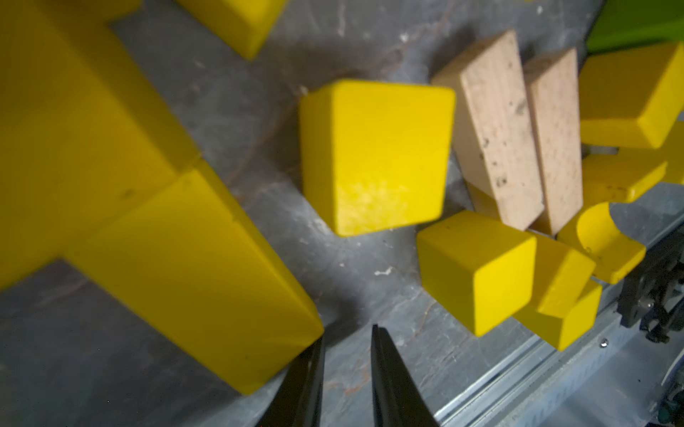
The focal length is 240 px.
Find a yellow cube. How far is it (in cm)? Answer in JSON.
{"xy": [476, 255], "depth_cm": 8.1}
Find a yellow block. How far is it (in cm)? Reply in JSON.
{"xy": [374, 129], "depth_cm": 4.9}
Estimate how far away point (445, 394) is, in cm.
14.9
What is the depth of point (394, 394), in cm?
6.3
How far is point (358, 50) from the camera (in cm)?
7.0
